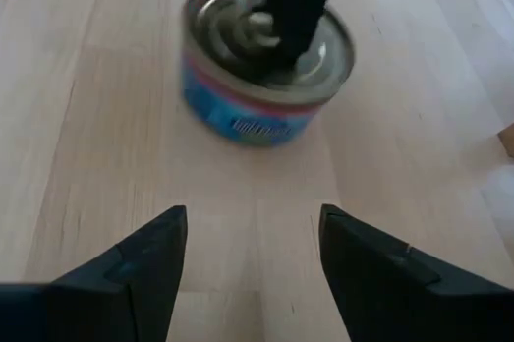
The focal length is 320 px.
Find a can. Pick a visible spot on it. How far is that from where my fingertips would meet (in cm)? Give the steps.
Where the fingertips would meet: at (249, 225), depth ≈ 10.9 cm
Can: at (257, 107), depth ≈ 15.3 cm
Ahead = object depth - fingertip depth = 15.3 - 10.9 = 4.4 cm
Right of the fingertips ≈ 0.8 cm
Down from the fingertips ≈ -4.9 cm
Total distance = sqrt(ahead^2 + right^2 + down^2) = sqrt(4.4^2 + 0.8^2 + (-4.9)^2) = 6.6 cm
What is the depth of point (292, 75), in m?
0.156
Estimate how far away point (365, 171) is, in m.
0.184
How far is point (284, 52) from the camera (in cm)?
15.9
